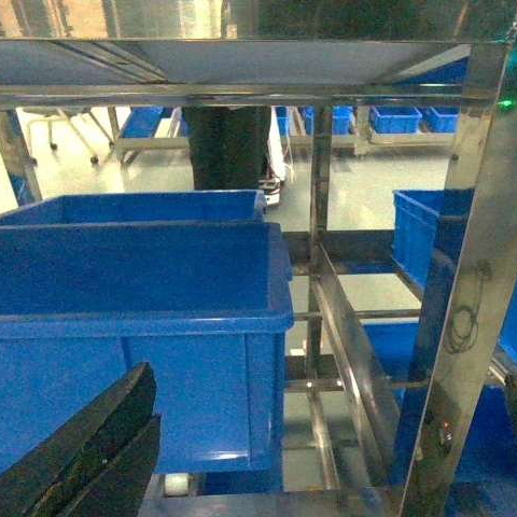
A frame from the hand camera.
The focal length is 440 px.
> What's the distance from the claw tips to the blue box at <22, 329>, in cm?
31.9 cm
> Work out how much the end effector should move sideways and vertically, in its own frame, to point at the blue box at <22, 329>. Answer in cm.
left 21.8 cm, down 13.7 cm
